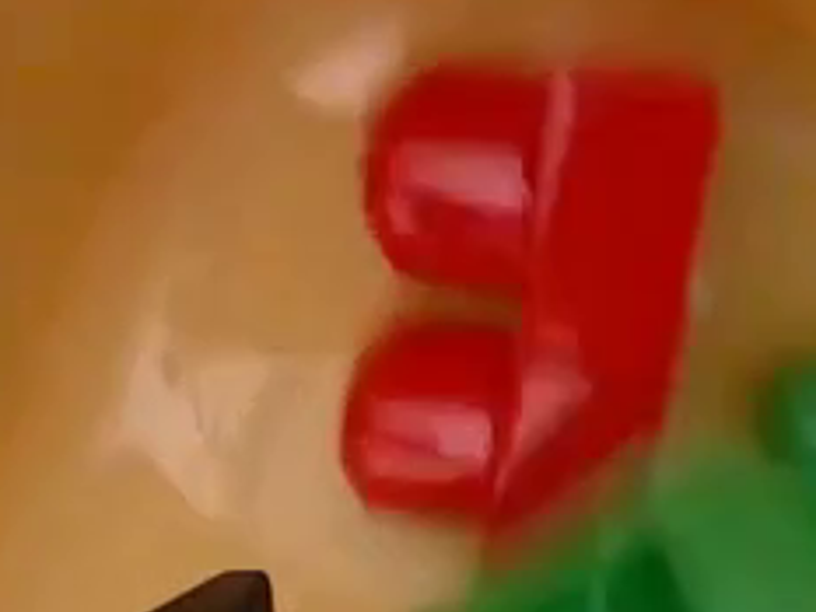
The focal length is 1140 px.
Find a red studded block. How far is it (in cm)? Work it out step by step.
Location: (534, 166)
Edges: (511, 527), (547, 70)
Apparent size = √((547 - 511)² + (527 - 70)²) = 458 px
Real size ≈ 5.4 cm
Depth = focal length × real size / apparent size = 1140 × 5.4 / 458 = 13.4 cm
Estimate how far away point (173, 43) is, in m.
0.145
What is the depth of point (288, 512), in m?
0.171
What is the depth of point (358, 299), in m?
0.159
